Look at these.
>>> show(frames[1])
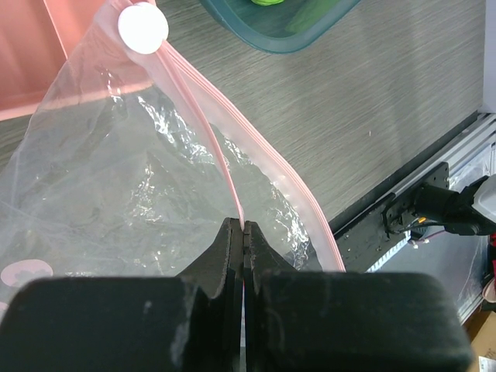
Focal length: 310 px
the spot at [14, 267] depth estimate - 267 mm
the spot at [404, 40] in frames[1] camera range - 465 mm
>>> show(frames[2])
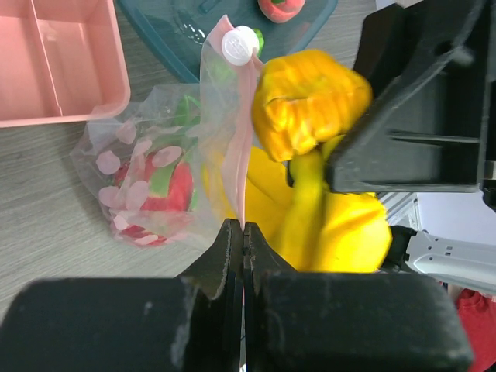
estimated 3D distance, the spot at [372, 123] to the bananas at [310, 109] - 26 mm
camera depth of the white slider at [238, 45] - 139 mm
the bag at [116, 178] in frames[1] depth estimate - 290 mm
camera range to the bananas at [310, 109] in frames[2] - 122 mm
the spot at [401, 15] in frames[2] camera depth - 159 mm
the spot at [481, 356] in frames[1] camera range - 1090 mm
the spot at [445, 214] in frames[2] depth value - 801 mm
